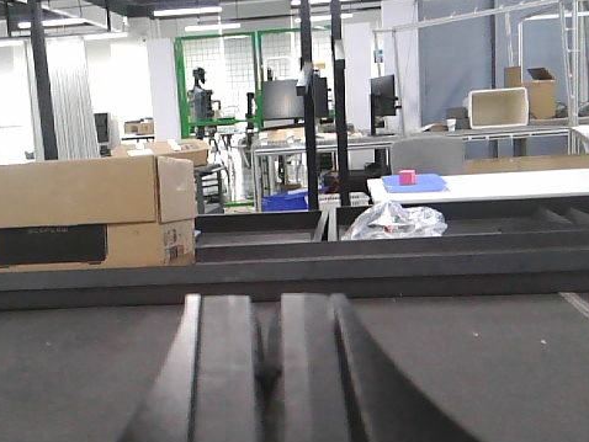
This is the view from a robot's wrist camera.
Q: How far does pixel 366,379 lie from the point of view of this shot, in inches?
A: The depth is 3.5 inches.
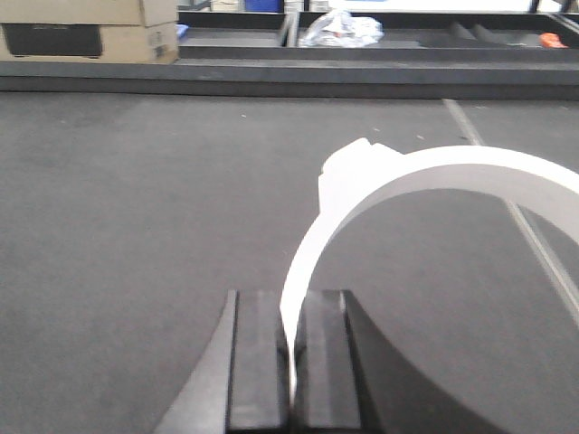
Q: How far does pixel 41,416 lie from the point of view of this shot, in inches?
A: The depth is 15.7 inches.
